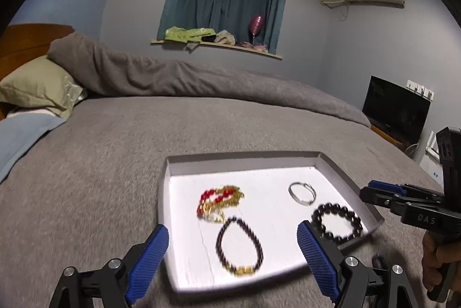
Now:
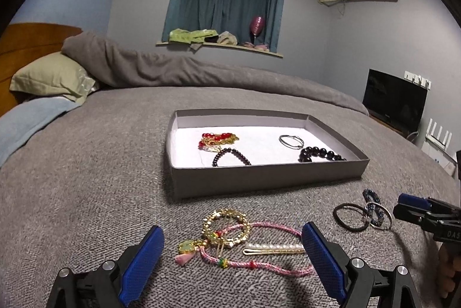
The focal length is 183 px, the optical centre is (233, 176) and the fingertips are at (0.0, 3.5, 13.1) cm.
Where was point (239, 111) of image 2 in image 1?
[241, 154]
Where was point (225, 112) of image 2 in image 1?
[226, 156]
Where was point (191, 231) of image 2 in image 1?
out of view
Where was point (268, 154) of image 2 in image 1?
[278, 220]
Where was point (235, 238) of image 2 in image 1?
out of view
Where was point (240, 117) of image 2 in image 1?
[244, 161]
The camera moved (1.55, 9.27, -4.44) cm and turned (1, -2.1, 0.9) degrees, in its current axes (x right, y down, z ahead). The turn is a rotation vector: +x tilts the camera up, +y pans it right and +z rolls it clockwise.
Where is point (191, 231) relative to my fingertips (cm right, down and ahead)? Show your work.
Match in image 1: out of view, so can't triangulate
Depth ≈ 14.2 cm
Right of the camera ≈ -3.5 cm
Down from the camera ≈ 4.5 cm
Offset = (right, down, depth) − fingertips = (-3.5, 4.5, 14.2) − (0.0, 3.5, 13.1) = (-3.5, 1.0, 1.1) cm
If I closed now, would that point be between the fingertips? maybe
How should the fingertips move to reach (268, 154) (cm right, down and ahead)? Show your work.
Match in image 1: (278, 220)
Lens distortion: small
With the camera's turn undone = (278, 220) rotated by (-1, 2.1, -0.9) degrees = (286, 223)
Shift in y = 223 − 154 = 69 px
Pixels from centre = 223 − 176 = 47 px
Depth = (focal length × move down − pixels from centre × move ahead) ÷ shift = (183 × 9.27 − 47 × (-4.44)) ÷ 69 = (1696.41 − (-208.68)) ÷ 69 = 1905.09 ÷ 69 = 27.6 cm
Right of the camera = (x − centre x) × depth ÷ focal length = (268 − 233) × 27.6 ÷ 183 = 5.3 cm
Down from the camera = (y − centre y) × depth ÷ focal length = (154 − 176) × 27.6 ÷ 183 = -3.3 cm
Offset = (right, down, depth) − fingertips = (5.3, -3.3, 27.6) − (0.0, 3.5, 13.1) = (5.3, -6.8, 14.5) cm
If I closed now, would that point be between the fingertips? no
